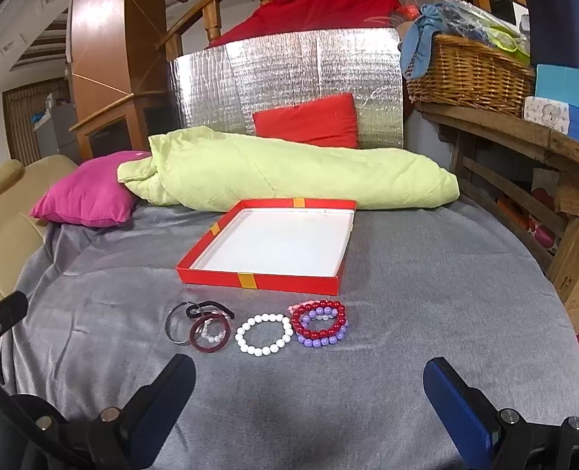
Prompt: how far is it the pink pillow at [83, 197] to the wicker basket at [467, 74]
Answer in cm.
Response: Looks like 114.5 cm.

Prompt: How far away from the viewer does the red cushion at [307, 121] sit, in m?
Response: It's 1.030 m away.

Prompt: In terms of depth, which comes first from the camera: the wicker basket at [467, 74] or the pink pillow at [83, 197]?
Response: That would be the wicker basket.

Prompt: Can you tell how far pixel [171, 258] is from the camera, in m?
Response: Around 0.522 m.

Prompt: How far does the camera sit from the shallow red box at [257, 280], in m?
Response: It's 0.380 m away.

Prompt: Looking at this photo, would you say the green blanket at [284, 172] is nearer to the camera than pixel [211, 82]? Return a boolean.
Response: True

